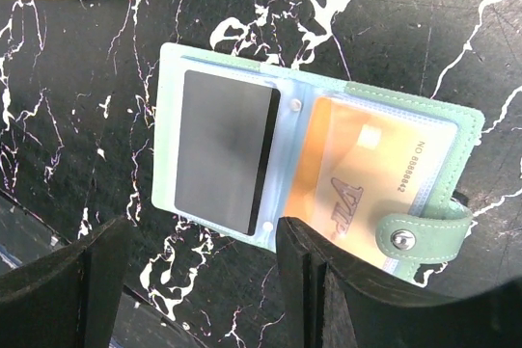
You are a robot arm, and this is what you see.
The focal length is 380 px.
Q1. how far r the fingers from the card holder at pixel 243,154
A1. Around 0.066 metres, I'd say.

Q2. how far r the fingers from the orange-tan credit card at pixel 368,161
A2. Around 0.084 metres, I'd say.

